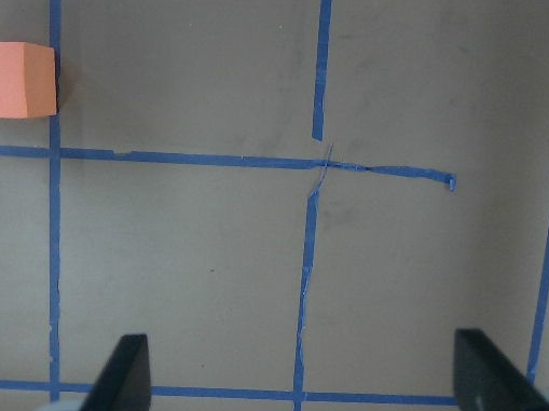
Check whether the orange block lies right of the TCP. Answer yes or no.
=> no
Along the gripper's pointing direction, would the orange block lie beyond a 340 mm advance? Answer yes or no.
=> no
Wrist camera view: which way, up or down, to aim the gripper at the orange block? Use a full sentence.
=> In the wrist camera frame, the gripper points at the orange block by going up.
